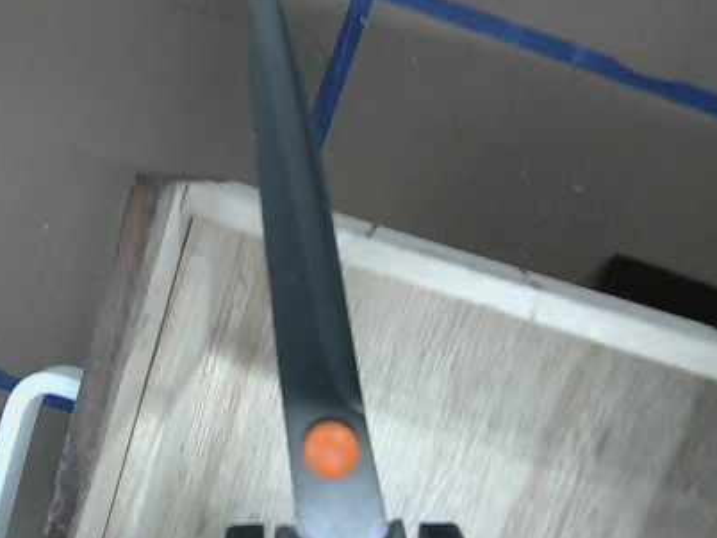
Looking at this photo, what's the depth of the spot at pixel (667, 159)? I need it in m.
0.406
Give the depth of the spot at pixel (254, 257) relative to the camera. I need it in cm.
29.5
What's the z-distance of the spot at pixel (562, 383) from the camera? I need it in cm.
28.9
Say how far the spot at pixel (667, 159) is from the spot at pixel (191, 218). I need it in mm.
251
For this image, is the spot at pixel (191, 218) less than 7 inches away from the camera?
No.
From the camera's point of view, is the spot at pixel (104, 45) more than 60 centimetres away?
No.
